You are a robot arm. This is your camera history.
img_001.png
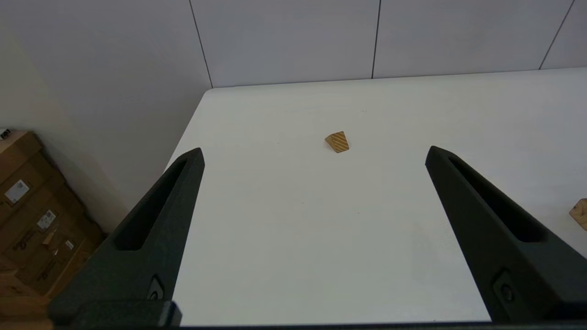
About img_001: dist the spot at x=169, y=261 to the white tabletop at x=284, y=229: 31.8 centimetres
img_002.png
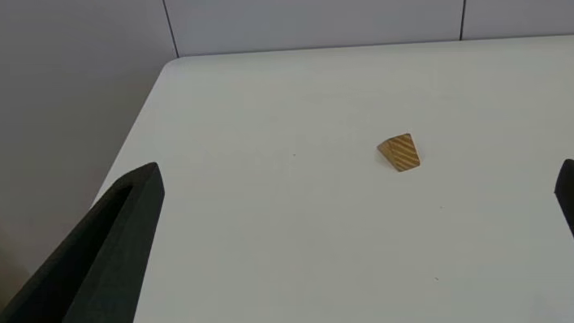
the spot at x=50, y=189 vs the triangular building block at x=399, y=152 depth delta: 46.7 centimetres
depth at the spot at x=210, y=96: 66.3 centimetres
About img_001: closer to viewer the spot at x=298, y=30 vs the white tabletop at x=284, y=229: the white tabletop at x=284, y=229
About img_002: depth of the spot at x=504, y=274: 39.1 centimetres
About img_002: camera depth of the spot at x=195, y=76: 71.4 centimetres
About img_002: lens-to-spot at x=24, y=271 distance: 115.9 centimetres
